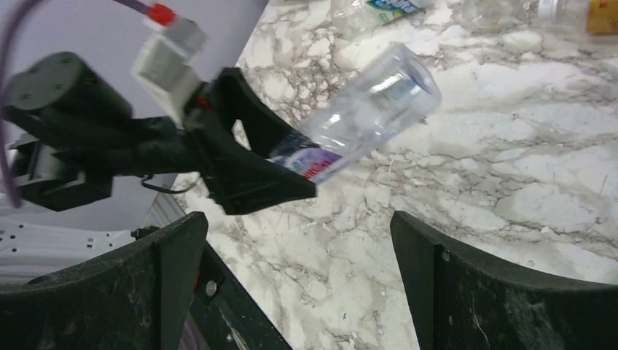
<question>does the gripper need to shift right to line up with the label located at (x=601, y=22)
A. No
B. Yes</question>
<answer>B</answer>
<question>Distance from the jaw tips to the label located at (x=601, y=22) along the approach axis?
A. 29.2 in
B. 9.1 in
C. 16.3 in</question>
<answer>B</answer>
